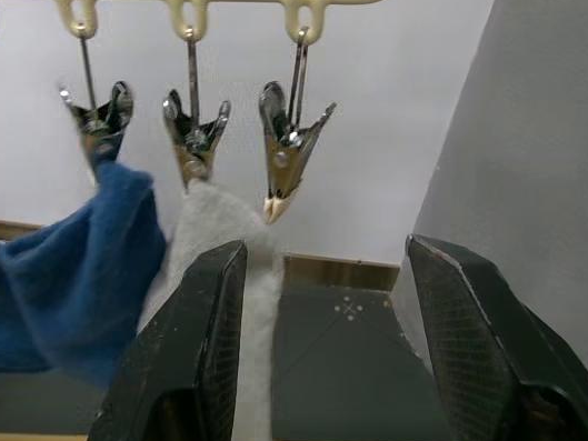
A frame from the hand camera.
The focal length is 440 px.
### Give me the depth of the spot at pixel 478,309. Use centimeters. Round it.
~7 centimeters.

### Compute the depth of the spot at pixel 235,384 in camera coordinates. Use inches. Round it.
~3 inches.

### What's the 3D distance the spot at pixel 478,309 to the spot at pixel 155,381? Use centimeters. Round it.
~5 centimeters.

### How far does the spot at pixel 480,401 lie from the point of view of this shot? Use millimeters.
~69 millimeters.

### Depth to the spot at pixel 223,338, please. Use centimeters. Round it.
~7 centimeters.

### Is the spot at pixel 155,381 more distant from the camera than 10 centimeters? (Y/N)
N.

